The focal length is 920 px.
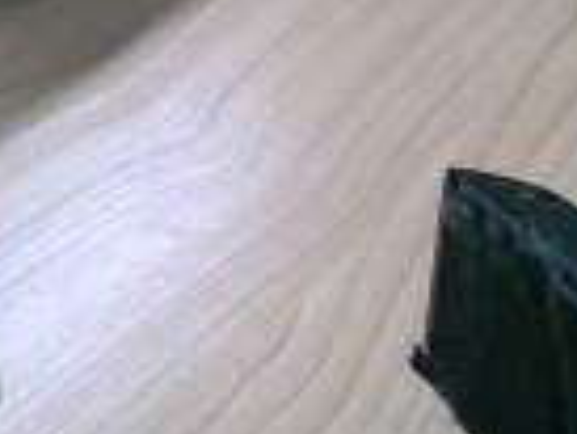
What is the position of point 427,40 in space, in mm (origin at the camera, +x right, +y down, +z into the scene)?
(39, -52, 282)

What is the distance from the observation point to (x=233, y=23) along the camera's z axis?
0.257 meters

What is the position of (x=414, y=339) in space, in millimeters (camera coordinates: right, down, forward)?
(29, 29, 228)

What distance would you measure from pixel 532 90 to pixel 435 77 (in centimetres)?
3.1

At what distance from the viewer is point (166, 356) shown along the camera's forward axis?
201mm

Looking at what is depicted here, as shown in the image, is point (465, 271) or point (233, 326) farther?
point (233, 326)

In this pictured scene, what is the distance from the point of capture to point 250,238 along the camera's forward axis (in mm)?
225

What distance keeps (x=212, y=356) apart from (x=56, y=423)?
0.039 meters

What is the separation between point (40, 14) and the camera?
0.234 m

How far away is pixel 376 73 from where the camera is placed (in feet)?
0.877

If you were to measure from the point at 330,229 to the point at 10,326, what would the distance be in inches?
3.35

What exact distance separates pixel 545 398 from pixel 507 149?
0.191 metres

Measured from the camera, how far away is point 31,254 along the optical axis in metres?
0.200

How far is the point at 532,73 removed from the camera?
29.1cm

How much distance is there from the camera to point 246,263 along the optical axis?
221 mm

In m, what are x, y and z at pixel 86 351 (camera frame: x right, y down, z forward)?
(-0.044, 0.029, 0.194)

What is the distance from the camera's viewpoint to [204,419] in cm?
19.8

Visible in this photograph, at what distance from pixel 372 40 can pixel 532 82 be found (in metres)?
0.051

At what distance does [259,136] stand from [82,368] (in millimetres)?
81
